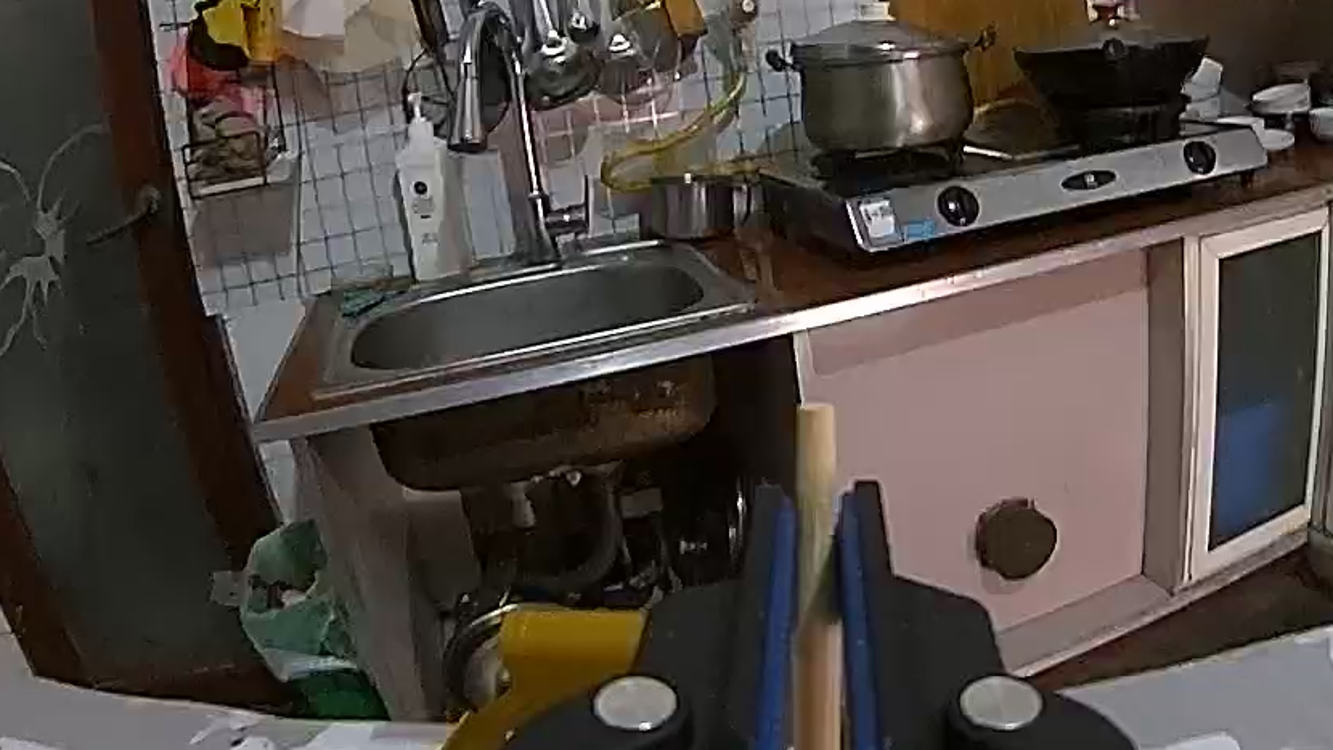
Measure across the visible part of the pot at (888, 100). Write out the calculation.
Real span ≈ 30.4 cm
Opposite edges: (767, 54), (973, 107)
Span in the image = √((973 - 767)² + (107 - 54)²) = 213 px
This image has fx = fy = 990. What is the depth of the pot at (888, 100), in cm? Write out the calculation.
Depth = focal length × real span / span in the image = 990 × 30.4 / 213 = 141.3 cm
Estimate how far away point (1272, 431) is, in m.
1.450
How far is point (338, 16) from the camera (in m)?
1.219
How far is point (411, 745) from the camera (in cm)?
43.1
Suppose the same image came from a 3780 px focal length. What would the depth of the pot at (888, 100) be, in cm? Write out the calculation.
Depth = focal length × real span / span in the image = 3780 × 30.4 / 213 = 539.5 cm
